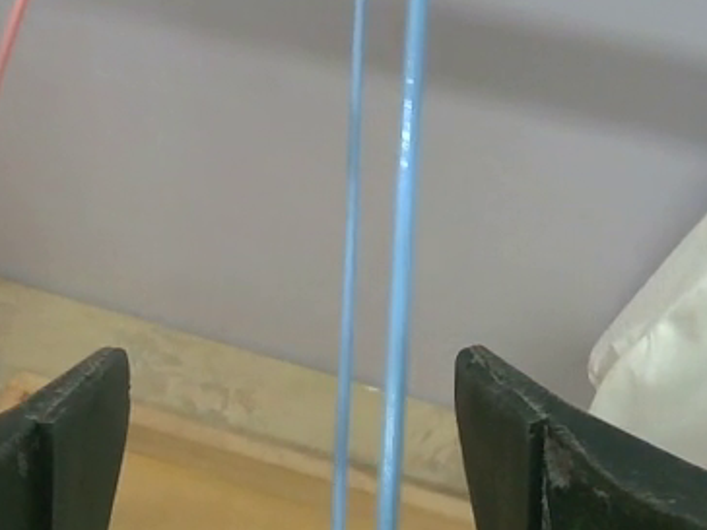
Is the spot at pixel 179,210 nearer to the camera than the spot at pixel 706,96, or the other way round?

The spot at pixel 706,96 is closest.

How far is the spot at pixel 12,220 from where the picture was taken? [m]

0.591 metres.

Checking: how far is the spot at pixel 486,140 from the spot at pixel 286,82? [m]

Just about 0.121 metres.

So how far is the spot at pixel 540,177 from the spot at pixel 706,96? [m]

Around 0.096 metres, point to point.

